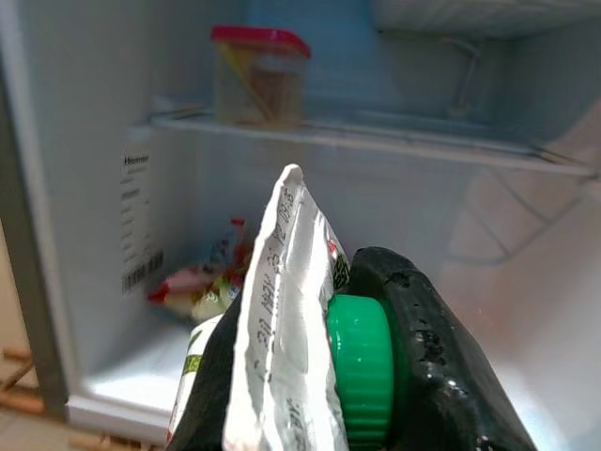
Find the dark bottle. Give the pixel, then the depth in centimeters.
No dark bottle visible
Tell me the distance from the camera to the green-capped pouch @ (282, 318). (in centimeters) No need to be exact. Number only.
6
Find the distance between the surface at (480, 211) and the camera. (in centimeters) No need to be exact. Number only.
39
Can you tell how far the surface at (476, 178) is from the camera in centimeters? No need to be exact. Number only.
38
